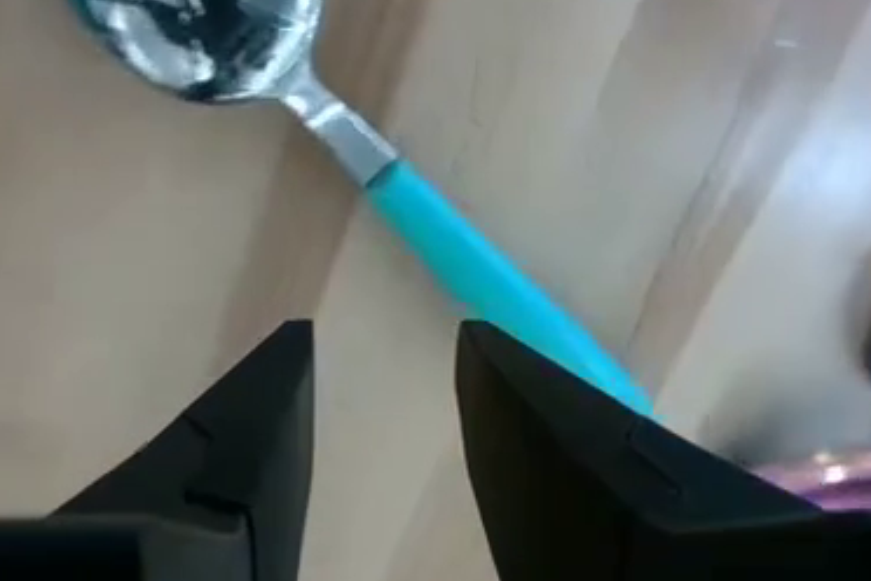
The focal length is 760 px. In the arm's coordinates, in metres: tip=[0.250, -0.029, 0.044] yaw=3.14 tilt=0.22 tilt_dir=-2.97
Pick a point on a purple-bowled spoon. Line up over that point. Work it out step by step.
Purple-bowled spoon: at (851, 483)
Spot straight below the gripper: (327, 238)
Offset right in the image ≈ 0.144 m
Offset up in the image ≈ -0.078 m
Image right, in the arm's axes = (cos(yaw), sin(yaw)) = (cos(3.14), sin(3.14)) = (-1.000, 0.002)
Image up, in the arm's axes = (-sin(yaw), cos(yaw)) = (-0.002, -1.000)
Move = offset right × image right + offset up × image up = 0.144 × (-1.000, 0.002) + (-0.078) × (-0.002, -1.000) = (-0.144, 0.078) m
New position = tip + move = (0.250, -0.029) + (-0.144, 0.078) = (0.106, 0.049) m
Distance to move = √((-0.144)² + 0.078²) = 0.164 m
Already lined up (within 0.02 m)? 0.164 ≥ 0.02, so no
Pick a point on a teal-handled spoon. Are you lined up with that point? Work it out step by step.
Teal-handled spoon: at (291, 76)
Spot straight below the gripper: (327, 238)
Offset right in the image ≈ -0.008 m
Offset up in the image ≈ 0.034 m
Image right, in the arm's axes = (cos(yaw), sin(yaw)) = (cos(3.14), sin(3.14)) = (-1.000, 0.002)
Image up, in the arm's axes = (-sin(yaw), cos(yaw)) = (-0.002, -1.000)
Move = offset right × image right + offset up × image up = -0.008 × (-1.000, 0.002) + 0.034 × (-0.002, -1.000) = (0.008, -0.034) m
New position = tip + move = (0.250, -0.029) + (0.008, -0.034) = (0.258, -0.063) m
Distance to move = √(0.008² + (-0.034)²) = 0.035 m
Lined up (within 0.02 m)? 0.035 ≥ 0.02, so no
